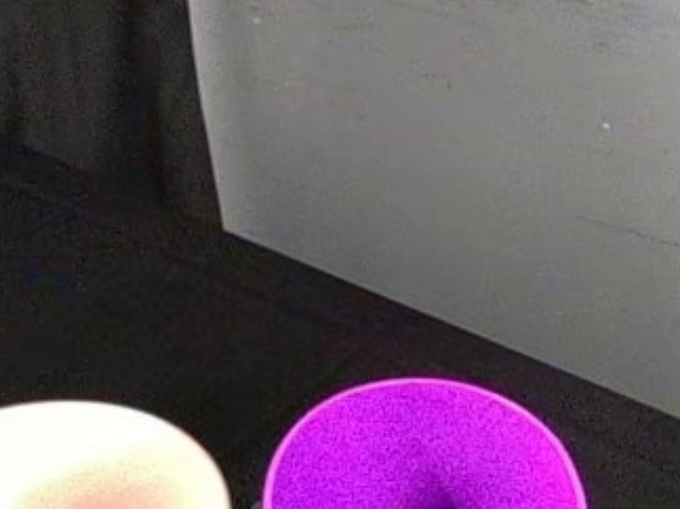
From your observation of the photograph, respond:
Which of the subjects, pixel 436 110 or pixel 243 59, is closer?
pixel 436 110

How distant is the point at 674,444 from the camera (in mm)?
405

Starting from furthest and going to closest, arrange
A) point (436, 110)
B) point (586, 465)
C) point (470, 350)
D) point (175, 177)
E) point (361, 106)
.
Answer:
point (175, 177) → point (361, 106) → point (436, 110) → point (470, 350) → point (586, 465)

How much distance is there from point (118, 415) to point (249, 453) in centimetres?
10.8

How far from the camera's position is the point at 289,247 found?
3.319 feet

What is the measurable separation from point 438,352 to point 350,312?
0.06 meters

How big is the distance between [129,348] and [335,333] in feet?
0.39

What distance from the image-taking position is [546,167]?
0.75 m

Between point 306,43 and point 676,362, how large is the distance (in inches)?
19.04

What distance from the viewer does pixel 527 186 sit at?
0.77 meters

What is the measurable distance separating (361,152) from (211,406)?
1.621ft

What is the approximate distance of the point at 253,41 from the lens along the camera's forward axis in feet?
3.01

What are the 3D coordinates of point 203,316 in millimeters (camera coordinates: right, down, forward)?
(-83, 37, 506)

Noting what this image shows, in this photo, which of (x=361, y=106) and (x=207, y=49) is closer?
(x=361, y=106)

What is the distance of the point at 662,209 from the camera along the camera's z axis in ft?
2.28

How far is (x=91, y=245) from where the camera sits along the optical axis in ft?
1.91

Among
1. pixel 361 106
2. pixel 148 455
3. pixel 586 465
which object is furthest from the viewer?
pixel 361 106

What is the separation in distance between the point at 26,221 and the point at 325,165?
381 mm

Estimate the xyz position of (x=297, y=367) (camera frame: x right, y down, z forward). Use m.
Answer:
(-0.023, 0.062, 0.460)

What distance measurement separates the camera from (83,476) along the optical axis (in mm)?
314

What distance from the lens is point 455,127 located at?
0.79 m

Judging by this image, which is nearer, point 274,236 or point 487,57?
point 487,57

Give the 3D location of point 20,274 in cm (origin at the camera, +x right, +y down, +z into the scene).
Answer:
(-21.0, 1.3, 54.9)
